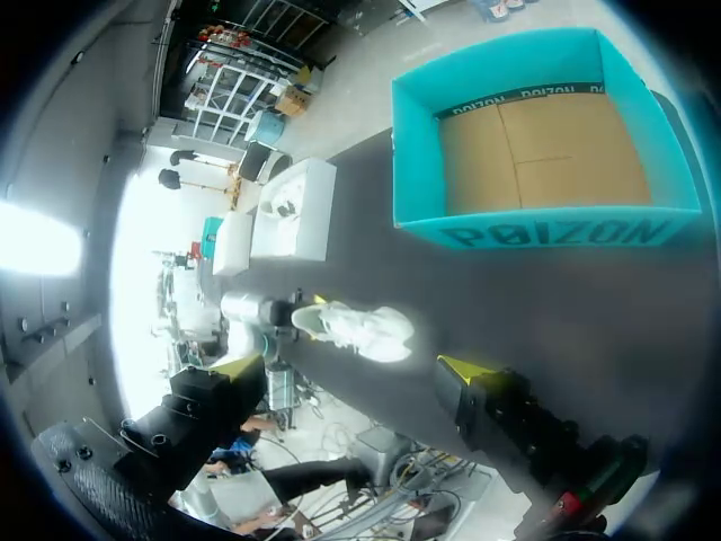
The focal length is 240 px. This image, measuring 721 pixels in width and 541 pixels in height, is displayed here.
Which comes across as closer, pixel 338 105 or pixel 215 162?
pixel 338 105

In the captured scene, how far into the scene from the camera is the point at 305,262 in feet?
2.434

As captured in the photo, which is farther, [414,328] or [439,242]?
[414,328]

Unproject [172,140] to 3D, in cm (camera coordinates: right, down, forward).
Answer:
(-352.6, -257.2, 311.1)

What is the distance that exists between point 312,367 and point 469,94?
2.581ft

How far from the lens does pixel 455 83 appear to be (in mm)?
290

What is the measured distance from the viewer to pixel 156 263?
130.2 centimetres

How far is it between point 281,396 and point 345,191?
6.807 feet

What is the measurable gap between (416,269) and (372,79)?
92.08 inches

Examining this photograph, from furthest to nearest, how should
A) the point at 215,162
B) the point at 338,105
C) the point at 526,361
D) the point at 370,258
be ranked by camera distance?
1. the point at 215,162
2. the point at 338,105
3. the point at 370,258
4. the point at 526,361

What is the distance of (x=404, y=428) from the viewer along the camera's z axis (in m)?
0.413

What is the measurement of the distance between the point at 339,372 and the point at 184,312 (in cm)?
419.1

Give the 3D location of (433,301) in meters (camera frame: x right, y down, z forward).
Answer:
(0.144, 0.053, 0.409)

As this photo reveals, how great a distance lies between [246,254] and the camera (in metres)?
1.202

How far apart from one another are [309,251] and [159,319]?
1.456 meters

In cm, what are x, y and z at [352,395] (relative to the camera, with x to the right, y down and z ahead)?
(-0.3, 30.6, 53.7)

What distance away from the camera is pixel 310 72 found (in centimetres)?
247.4

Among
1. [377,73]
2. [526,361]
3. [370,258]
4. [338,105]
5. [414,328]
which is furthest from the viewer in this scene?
[338,105]

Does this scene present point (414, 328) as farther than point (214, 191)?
No

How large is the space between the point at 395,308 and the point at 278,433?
308.1cm

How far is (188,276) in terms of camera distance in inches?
139.71

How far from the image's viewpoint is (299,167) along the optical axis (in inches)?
25.82

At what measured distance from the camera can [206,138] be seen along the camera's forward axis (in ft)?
11.710
